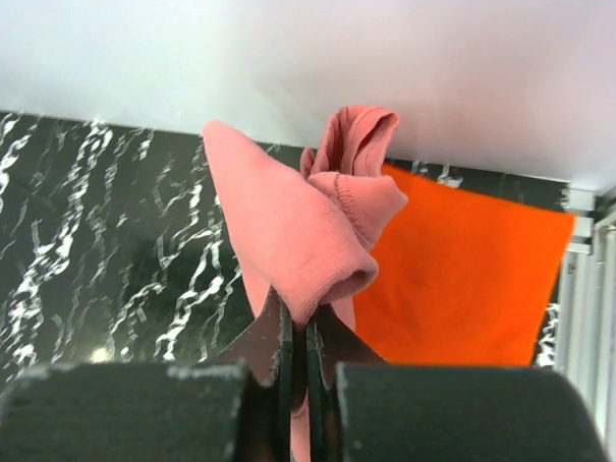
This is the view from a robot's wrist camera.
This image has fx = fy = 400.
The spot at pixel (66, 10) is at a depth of 338 millimetres.
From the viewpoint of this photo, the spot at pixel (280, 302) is 120 millimetres away.
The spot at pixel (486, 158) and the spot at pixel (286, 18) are 246 millimetres apart.
